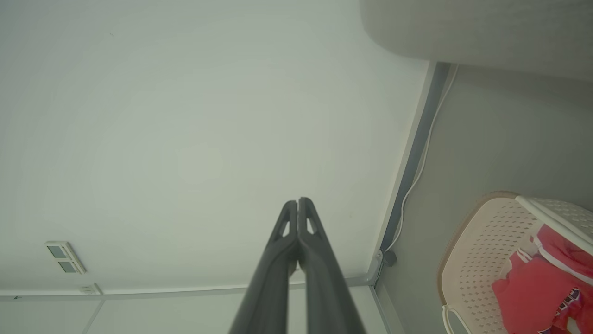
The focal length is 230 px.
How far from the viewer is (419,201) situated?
0.811 metres

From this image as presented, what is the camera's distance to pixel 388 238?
985mm

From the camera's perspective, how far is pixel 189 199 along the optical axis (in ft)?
2.595

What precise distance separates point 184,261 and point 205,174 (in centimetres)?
43.1

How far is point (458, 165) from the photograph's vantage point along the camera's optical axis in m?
0.627

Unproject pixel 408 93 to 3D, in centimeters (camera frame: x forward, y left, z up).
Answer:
(69.1, -34.7, 27.4)

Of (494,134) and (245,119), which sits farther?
(245,119)

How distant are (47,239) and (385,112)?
128.9cm

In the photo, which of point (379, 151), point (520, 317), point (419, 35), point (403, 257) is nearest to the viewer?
point (419, 35)

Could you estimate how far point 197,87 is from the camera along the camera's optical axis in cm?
61.7

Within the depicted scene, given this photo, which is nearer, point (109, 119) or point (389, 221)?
point (109, 119)

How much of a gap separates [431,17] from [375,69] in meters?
0.439

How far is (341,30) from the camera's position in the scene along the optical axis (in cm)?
58.5

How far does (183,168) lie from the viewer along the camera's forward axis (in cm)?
73.2

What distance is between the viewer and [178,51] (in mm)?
568

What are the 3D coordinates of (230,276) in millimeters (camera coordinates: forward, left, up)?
(1009, 282, -412)

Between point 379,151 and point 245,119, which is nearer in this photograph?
point 245,119

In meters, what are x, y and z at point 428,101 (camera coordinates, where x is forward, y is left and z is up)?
(0.700, -0.415, 0.253)

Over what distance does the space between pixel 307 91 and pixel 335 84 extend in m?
0.082

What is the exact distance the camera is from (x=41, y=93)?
1.892 ft

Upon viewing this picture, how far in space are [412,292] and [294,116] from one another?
78.1cm

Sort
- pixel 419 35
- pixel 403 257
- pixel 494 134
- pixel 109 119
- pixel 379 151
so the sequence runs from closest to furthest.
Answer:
pixel 419 35 < pixel 494 134 < pixel 109 119 < pixel 379 151 < pixel 403 257

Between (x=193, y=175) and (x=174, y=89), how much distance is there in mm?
263
